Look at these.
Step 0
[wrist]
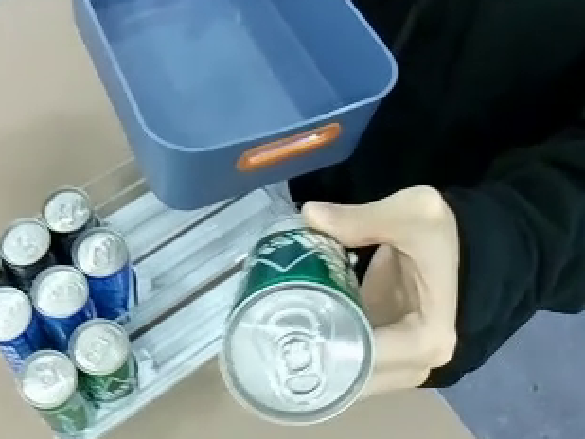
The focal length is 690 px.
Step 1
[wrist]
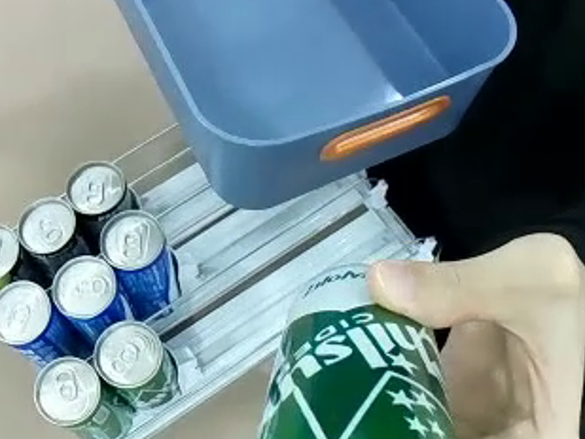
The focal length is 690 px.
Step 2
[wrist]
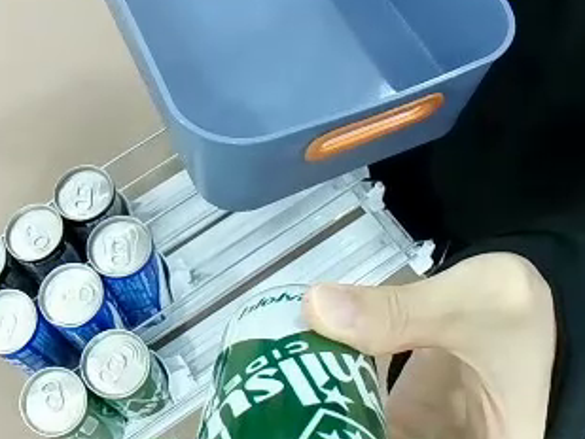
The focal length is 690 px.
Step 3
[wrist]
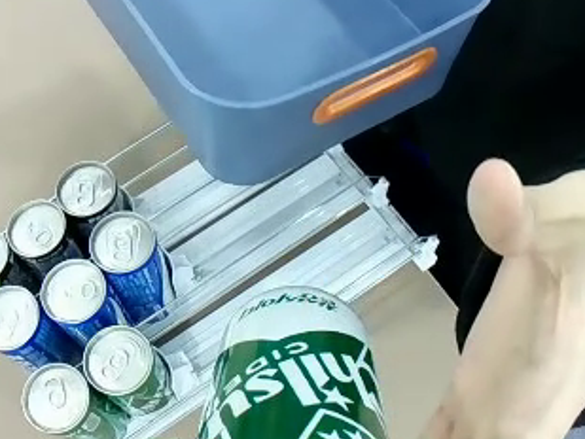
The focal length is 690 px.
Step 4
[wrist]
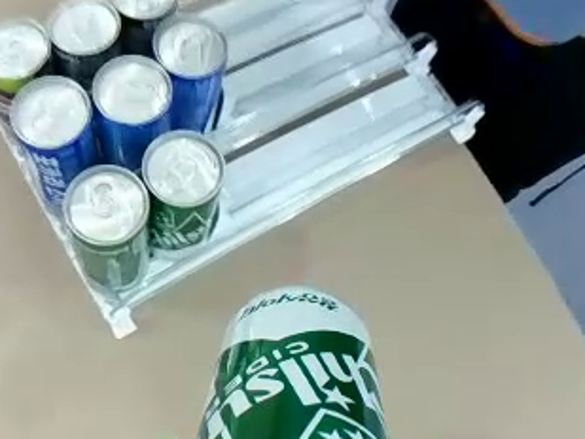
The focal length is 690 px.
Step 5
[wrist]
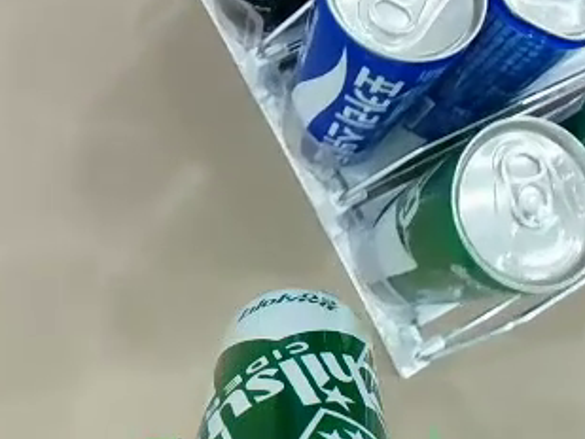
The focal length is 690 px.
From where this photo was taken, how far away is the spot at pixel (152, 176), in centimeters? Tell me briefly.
About 32.8 centimeters.

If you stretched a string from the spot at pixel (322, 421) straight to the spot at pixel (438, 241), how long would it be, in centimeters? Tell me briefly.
Best guess: 9.4 centimeters.

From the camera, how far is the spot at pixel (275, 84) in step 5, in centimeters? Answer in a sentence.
That's 33.1 centimeters.

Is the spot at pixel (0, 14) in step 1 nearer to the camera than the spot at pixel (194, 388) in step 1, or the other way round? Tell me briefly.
Going with the spot at pixel (194, 388) in step 1.

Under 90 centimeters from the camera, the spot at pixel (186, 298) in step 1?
Yep

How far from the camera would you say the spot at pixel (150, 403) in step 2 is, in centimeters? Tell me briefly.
Somewhere near 52.1 centimeters.

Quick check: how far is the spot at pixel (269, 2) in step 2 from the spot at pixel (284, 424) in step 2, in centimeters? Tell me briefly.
approx 39.0 centimeters

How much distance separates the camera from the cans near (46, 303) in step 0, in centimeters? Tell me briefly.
Somewhere near 57.9 centimeters.

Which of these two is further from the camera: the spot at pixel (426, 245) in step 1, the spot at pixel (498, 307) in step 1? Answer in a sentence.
The spot at pixel (426, 245) in step 1 is the more distant one.

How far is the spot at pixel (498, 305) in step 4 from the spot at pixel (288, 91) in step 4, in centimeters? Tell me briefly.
About 26.9 centimeters.

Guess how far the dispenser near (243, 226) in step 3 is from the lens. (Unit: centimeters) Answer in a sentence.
That's 66.9 centimeters.

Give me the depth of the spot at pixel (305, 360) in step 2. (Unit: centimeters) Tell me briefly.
About 15.1 centimeters from the camera.

